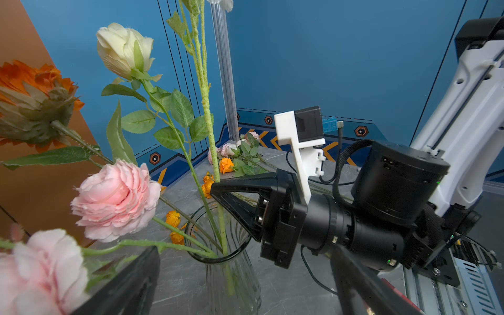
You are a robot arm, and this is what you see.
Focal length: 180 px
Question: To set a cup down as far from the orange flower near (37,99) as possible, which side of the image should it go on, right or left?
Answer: Right.

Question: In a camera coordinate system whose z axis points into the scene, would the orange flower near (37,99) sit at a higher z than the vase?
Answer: No.

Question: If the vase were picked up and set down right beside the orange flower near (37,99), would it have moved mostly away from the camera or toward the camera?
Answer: Toward the camera.

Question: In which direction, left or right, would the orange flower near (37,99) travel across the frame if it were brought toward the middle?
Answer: Right.

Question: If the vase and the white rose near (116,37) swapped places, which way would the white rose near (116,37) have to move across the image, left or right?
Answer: Right.

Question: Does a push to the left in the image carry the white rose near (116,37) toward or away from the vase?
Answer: Away from.

